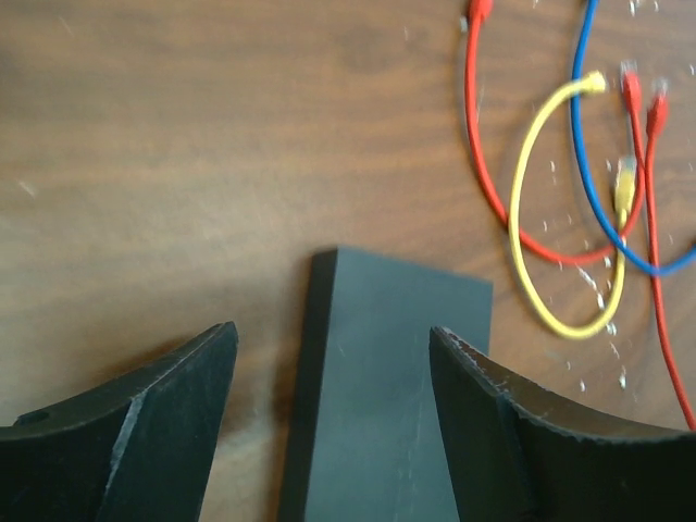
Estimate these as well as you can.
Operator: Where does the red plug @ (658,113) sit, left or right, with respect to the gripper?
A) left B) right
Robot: B)
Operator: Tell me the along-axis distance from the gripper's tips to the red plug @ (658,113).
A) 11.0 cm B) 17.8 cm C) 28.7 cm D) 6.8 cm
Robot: C)
